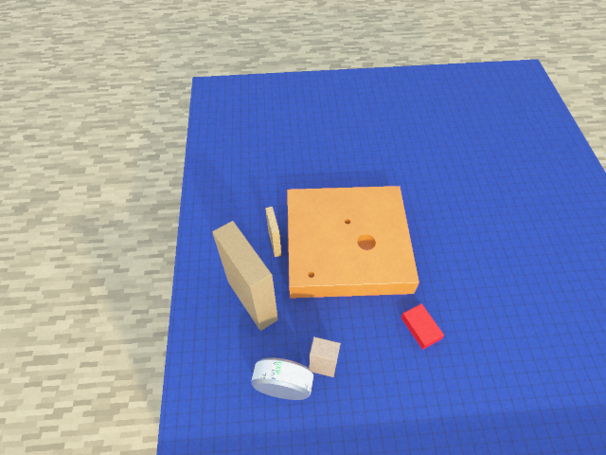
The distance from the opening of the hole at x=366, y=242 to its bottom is 0.020 meters.
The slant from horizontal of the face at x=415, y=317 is 0°.
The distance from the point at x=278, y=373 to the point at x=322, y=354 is 0.065 meters.
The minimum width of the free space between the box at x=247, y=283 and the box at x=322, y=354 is 0.081 meters.
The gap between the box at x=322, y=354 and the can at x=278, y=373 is 0.012 meters.
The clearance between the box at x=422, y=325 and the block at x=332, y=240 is 0.027 meters.
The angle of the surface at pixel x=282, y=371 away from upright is 87°.
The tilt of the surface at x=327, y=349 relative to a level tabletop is 0°.
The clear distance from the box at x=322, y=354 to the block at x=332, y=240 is 0.098 meters.
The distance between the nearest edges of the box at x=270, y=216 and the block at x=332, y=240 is 0.014 meters.
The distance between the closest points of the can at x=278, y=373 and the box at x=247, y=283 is 0.063 meters.
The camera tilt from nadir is 34°.
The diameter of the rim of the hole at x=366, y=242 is 0.032 meters.
